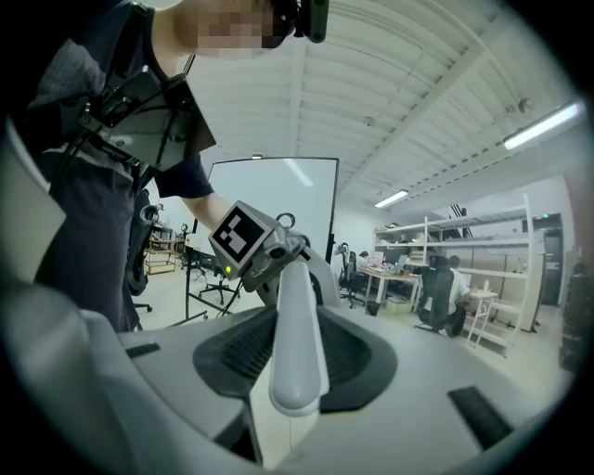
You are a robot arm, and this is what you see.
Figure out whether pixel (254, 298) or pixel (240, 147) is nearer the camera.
pixel (254, 298)

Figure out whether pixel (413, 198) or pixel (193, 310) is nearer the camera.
pixel (193, 310)

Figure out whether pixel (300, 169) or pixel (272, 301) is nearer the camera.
pixel (272, 301)

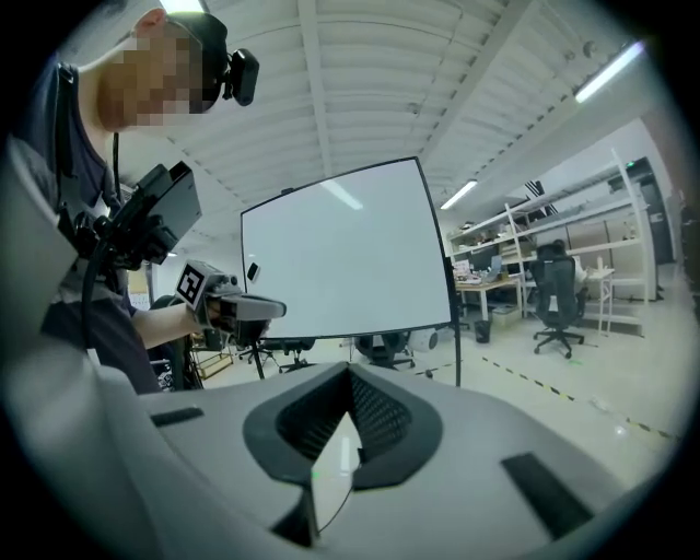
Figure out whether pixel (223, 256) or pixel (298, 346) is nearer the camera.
pixel (298, 346)

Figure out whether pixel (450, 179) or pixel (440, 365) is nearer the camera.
pixel (440, 365)

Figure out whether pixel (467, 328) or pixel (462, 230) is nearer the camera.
pixel (467, 328)

